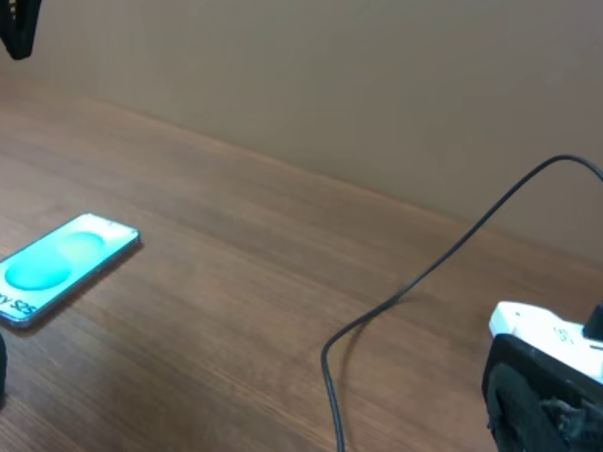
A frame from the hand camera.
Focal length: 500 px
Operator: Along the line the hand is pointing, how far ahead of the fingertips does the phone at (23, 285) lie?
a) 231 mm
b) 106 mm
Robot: a)
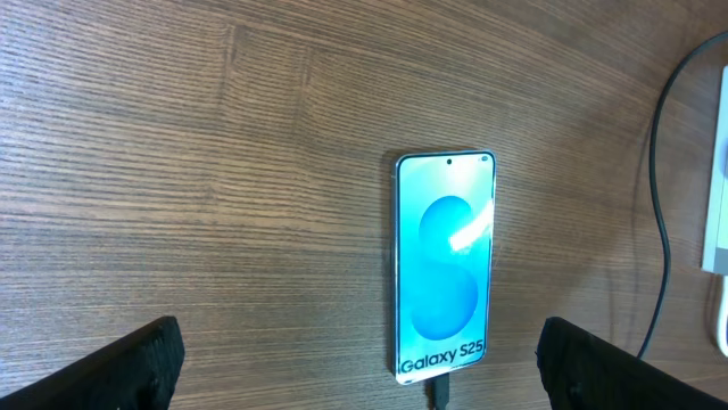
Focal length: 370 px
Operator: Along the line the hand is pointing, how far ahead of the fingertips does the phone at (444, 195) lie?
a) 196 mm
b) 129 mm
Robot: b)
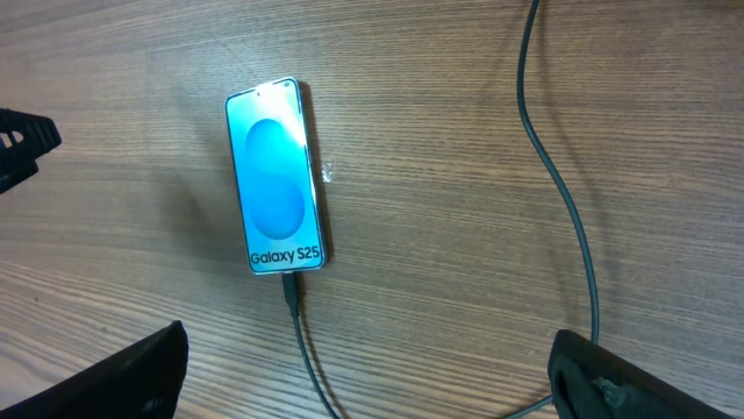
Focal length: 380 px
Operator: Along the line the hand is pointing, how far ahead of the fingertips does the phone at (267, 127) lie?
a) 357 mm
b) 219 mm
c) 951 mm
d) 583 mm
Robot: b)
